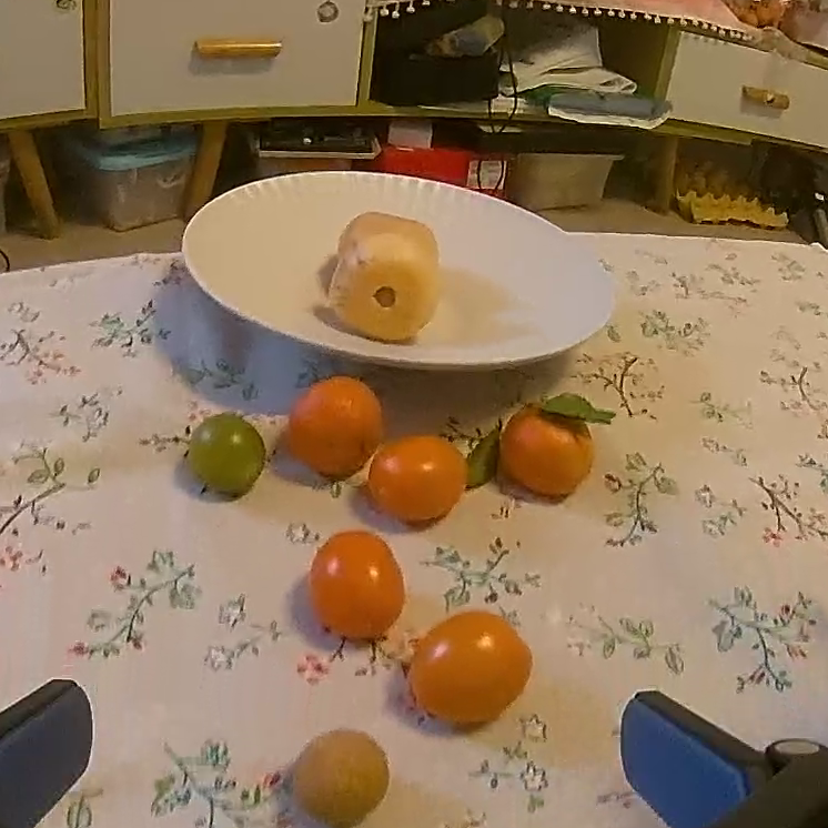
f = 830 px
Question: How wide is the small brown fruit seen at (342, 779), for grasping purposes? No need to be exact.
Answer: 3 centimetres

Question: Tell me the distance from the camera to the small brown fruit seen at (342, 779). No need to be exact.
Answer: 21 centimetres

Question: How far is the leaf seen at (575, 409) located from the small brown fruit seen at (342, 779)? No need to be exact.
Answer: 18 centimetres

